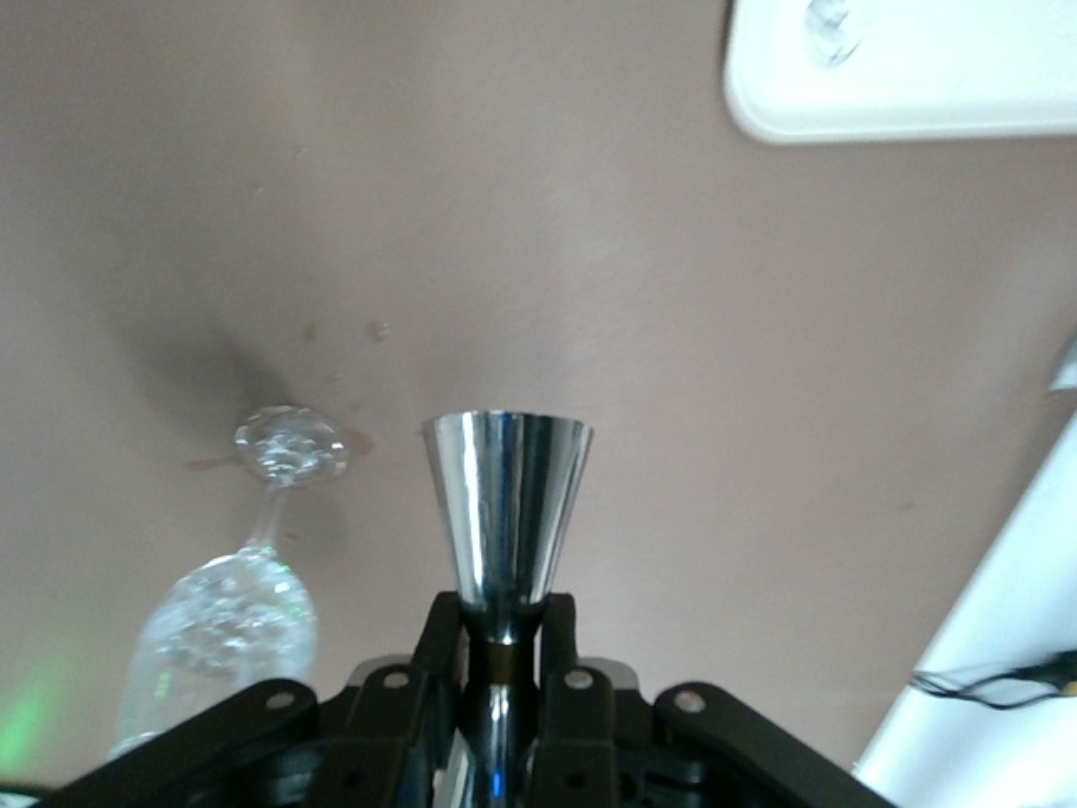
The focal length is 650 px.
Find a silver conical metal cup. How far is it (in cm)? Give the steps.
Location: (507, 467)
Edges: (482, 638), (510, 412)
Size in the image = √((510 − 482)² + (638 − 412)²) = 228 px
Physical size ≈ 5.0 cm
Depth = focal length × physical size / size in the image = 650 × 5.0 / 228 = 14.3 cm
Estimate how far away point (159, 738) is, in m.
0.102
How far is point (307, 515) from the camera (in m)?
0.459
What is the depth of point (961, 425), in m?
0.452
